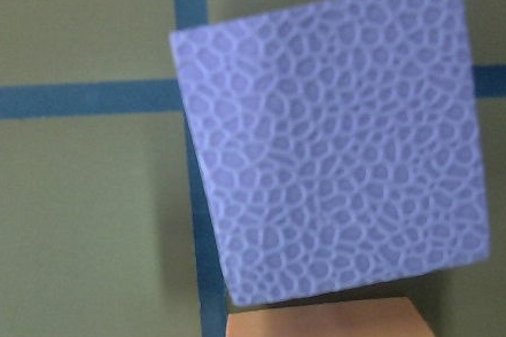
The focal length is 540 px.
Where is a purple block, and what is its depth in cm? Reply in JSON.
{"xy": [332, 108], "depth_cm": 11.0}
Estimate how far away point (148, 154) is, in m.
0.17
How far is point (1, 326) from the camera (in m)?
0.19
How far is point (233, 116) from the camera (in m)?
0.11
